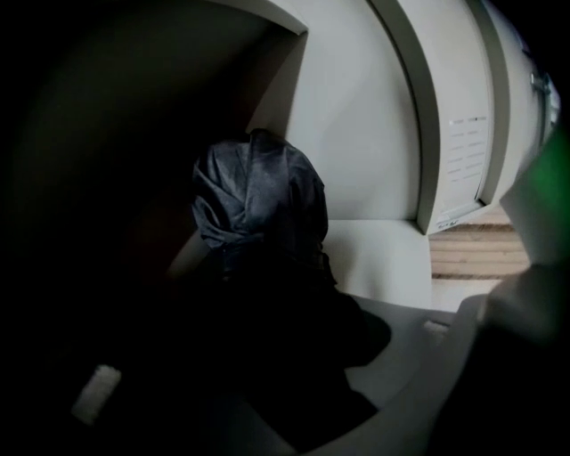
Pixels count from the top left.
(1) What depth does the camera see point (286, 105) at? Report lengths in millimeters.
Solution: about 99 mm
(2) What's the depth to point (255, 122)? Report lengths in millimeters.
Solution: about 124 mm
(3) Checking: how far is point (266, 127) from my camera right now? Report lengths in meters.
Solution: about 0.127 m
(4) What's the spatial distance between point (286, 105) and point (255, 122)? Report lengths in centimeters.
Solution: about 4.2 cm
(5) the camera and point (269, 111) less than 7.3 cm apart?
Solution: no
